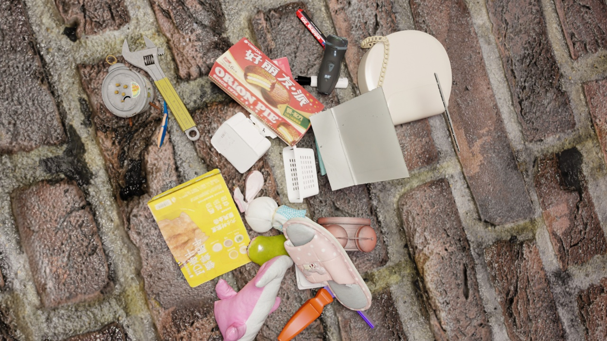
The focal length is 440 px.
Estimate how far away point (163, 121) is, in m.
0.958
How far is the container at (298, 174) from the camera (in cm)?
98.4
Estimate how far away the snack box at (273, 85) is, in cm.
94.0
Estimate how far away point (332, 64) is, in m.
0.966
